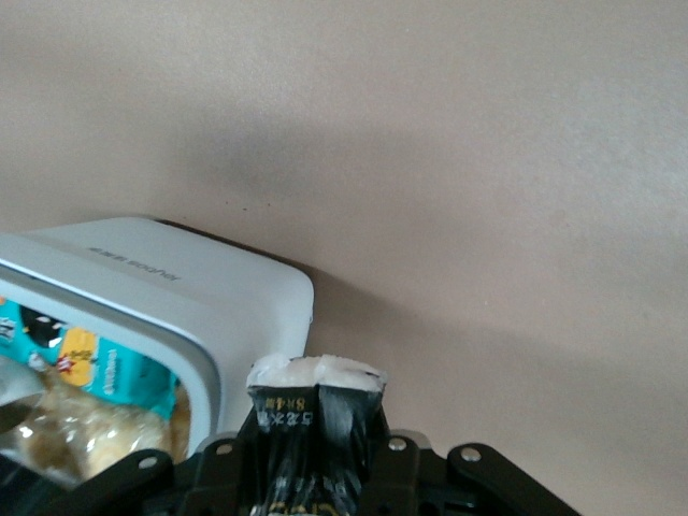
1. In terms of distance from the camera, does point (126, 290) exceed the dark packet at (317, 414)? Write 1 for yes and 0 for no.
1
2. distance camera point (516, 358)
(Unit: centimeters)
23
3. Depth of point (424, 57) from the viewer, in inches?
8
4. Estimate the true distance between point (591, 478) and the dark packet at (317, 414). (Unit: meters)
0.21
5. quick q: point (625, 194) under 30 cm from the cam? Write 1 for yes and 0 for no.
1
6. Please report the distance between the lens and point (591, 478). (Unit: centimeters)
24
